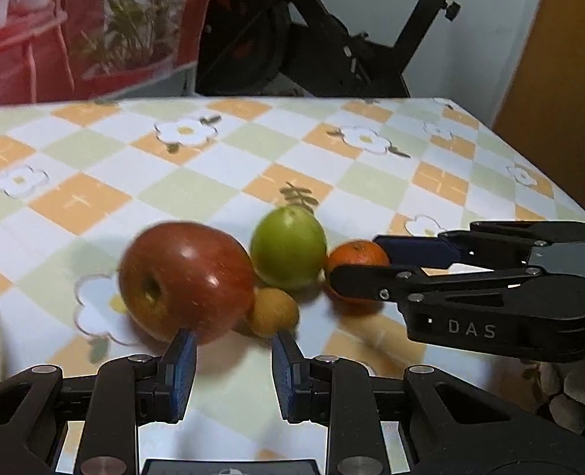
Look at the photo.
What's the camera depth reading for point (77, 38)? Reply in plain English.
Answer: Maybe 815 mm.
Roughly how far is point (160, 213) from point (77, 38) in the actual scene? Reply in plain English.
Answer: Best guess: 779 mm.
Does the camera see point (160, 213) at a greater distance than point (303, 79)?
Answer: No
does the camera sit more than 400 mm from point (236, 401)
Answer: No
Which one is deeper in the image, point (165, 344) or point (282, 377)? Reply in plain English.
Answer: That would be point (165, 344).
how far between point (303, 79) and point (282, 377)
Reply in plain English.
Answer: Straight line: 1296 mm.
